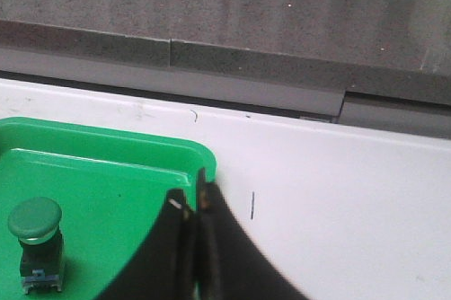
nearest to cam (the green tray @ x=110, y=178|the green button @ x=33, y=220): The green button.
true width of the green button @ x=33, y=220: 4 cm.
